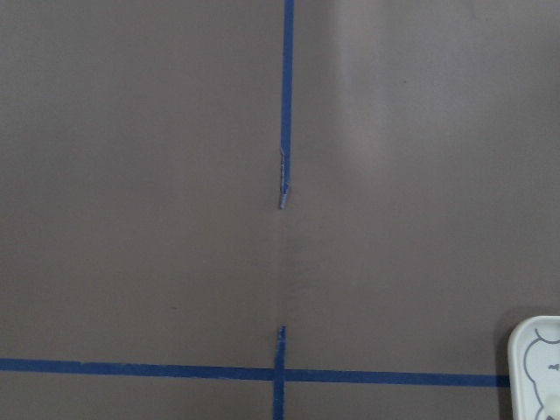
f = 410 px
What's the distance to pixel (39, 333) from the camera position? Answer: It's 13.8 inches away.
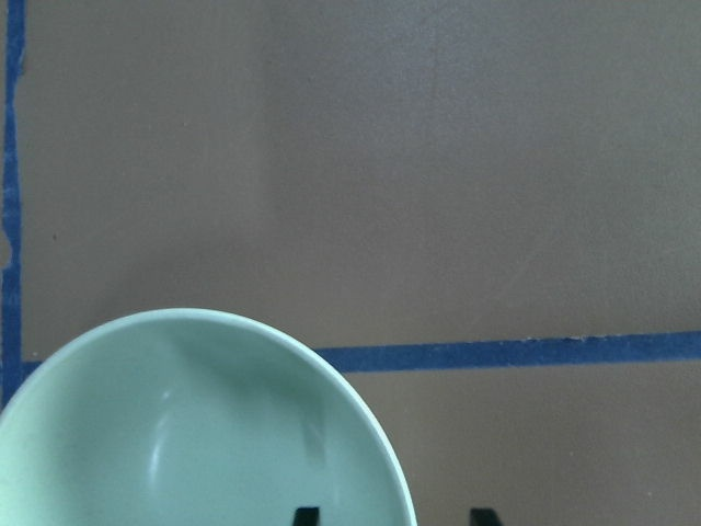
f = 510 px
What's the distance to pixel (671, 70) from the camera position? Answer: It's 7.4 inches away.
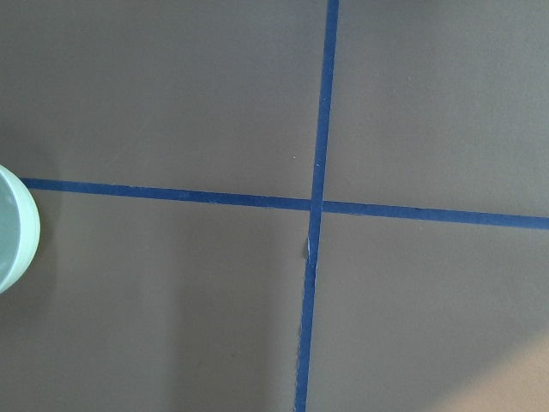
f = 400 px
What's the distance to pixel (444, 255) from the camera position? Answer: It's 13.5 inches away.
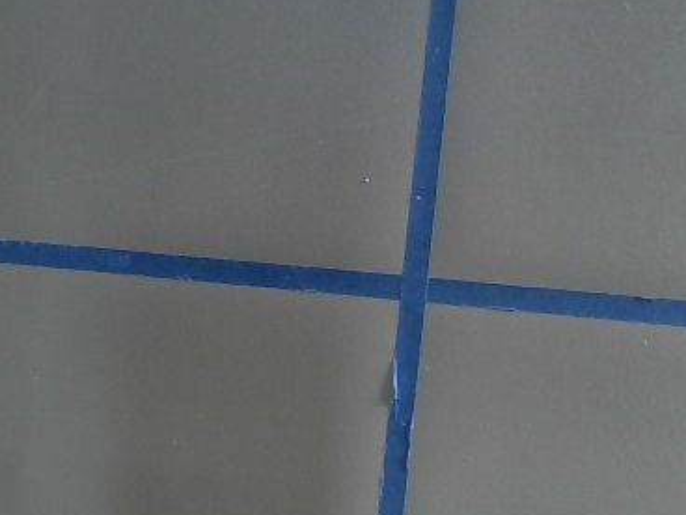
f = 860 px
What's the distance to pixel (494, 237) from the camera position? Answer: It's 13.4 inches away.
